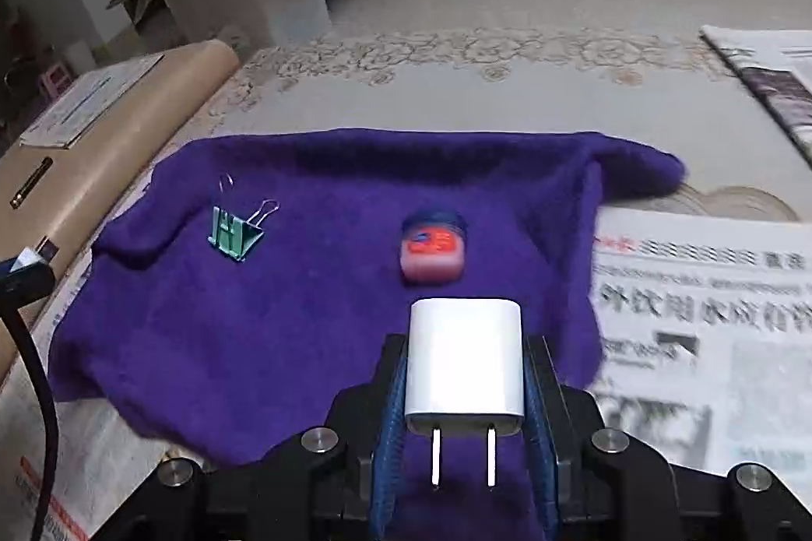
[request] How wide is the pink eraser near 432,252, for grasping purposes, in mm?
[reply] 34 mm
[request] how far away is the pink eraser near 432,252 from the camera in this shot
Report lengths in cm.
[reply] 24.5 cm
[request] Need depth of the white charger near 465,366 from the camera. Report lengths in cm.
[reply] 10.1 cm
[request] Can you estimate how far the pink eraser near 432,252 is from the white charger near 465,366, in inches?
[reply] 5.7 in
